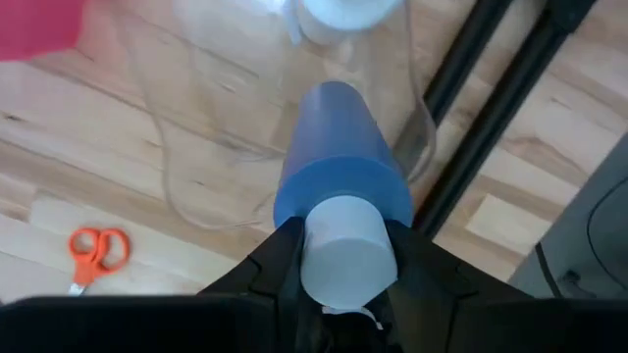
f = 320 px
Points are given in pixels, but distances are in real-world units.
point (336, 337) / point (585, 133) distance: 0.31 meters
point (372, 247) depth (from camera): 0.08 meters
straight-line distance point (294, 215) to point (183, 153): 0.23 meters
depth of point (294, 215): 0.11 meters
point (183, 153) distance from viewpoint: 0.30 meters
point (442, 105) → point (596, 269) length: 1.53 meters
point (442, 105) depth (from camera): 0.28 meters
